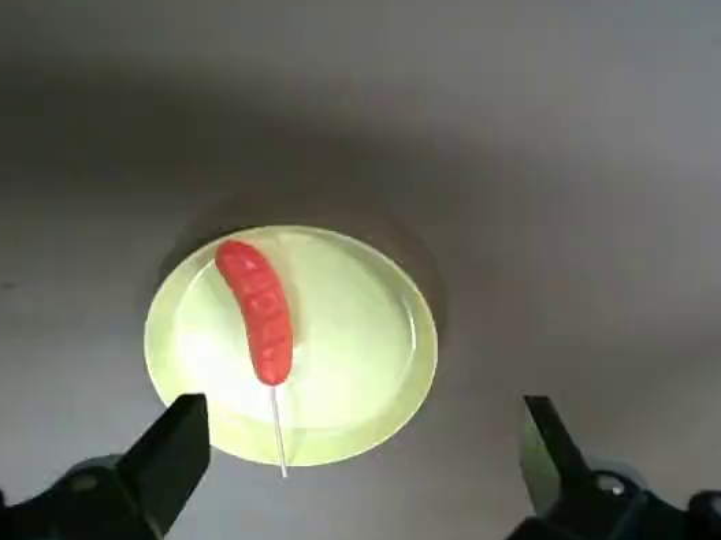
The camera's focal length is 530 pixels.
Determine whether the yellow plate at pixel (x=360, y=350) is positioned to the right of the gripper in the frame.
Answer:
No.
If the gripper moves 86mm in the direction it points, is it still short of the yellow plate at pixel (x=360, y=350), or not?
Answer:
Yes.
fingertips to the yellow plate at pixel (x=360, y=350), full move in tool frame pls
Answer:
20mm left / 57mm down / 205mm forward.
